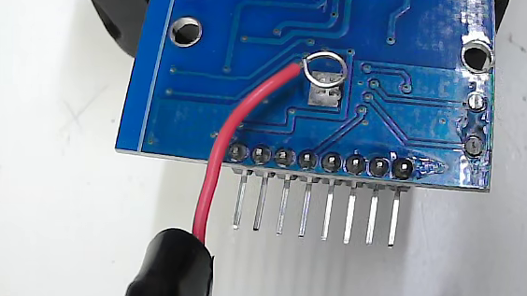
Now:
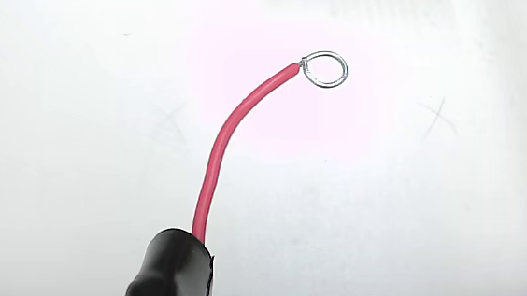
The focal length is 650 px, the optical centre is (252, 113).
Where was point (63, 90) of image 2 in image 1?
out of view
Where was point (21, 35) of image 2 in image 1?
out of view
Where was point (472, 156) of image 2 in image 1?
out of view
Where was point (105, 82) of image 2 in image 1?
out of view
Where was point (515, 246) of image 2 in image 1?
out of view
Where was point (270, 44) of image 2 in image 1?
out of view
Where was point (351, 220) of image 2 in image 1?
out of view
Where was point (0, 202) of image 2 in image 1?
out of view
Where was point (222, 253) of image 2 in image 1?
out of view
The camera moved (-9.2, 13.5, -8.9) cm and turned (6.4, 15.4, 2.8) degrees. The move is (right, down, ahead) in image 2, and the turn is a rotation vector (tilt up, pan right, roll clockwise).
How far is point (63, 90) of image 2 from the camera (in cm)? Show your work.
In image 1: out of view, so can't triangulate
Depth by eye ≈ 25.5 cm
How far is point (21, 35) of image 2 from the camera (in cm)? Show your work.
In image 1: out of view, so can't triangulate
Depth by eye ≈ 26.6 cm
